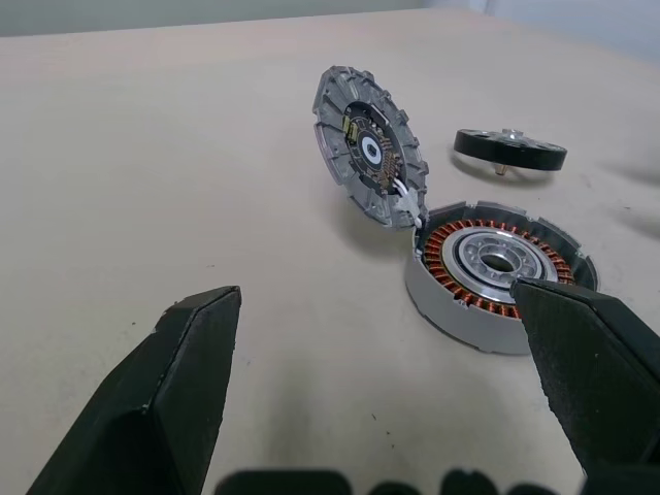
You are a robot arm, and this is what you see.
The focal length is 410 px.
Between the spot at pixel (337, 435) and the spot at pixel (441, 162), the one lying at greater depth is the spot at pixel (441, 162).
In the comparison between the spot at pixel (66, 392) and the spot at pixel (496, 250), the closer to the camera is the spot at pixel (66, 392).
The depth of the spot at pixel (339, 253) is 23.3 cm.
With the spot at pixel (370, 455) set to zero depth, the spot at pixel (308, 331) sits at 3.9 cm.
